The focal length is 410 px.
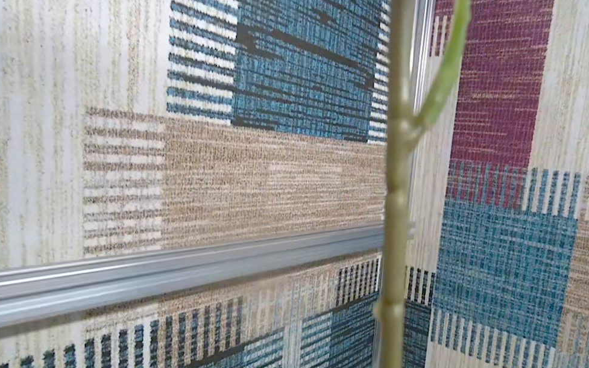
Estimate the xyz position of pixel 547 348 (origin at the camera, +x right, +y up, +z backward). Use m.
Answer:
(0.391, -0.237, -0.540)

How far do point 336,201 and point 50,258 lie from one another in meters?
0.353

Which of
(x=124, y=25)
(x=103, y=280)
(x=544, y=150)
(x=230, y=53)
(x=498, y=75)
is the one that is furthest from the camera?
(x=498, y=75)

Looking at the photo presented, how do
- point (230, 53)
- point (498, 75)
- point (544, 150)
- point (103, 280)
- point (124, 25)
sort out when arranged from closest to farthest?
point (103, 280) < point (124, 25) < point (230, 53) < point (544, 150) < point (498, 75)

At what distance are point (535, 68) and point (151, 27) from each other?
49.7 cm

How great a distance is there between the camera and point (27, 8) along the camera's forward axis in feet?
1.131

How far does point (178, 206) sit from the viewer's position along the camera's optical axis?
446 millimetres

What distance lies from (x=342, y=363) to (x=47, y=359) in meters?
0.440

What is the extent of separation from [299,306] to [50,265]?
335mm

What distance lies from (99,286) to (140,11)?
21.6 centimetres

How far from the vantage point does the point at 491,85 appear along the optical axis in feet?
1.990

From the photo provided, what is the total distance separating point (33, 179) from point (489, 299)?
598mm

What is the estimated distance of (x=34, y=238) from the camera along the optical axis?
0.367 metres

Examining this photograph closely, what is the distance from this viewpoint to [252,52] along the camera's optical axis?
0.477 m

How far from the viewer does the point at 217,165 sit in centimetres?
46.9

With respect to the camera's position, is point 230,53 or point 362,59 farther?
point 362,59

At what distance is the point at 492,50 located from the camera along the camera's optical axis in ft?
1.984

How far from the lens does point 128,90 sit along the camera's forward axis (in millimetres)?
397

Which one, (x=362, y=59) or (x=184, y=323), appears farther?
(x=362, y=59)

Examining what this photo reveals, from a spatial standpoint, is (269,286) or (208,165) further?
(269,286)

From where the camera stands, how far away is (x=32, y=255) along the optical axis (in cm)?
36.8

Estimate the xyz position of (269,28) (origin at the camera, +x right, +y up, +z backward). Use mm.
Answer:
(-20, 159, -488)

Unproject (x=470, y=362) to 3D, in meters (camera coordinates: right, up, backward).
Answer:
(0.305, -0.292, -0.633)
